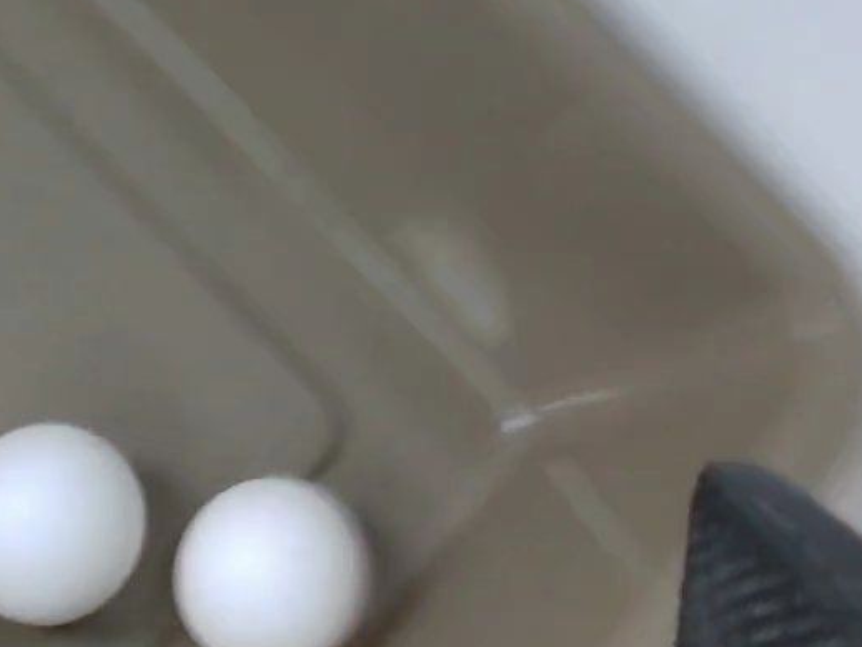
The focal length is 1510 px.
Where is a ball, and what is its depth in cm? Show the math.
Position in the image: (45, 511)
Endpoints: (2, 435), (91, 612)
Size in the image = sqrt((91 - 2)^2 + (612 - 435)^2) = 198 px
True size: about 3.9 cm
Depth = focal length * true size / size in the image = 1510 * 3.9 / 198 = 29.7 cm
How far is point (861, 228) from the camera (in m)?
0.310
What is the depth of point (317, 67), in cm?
36.5
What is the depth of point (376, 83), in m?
0.353
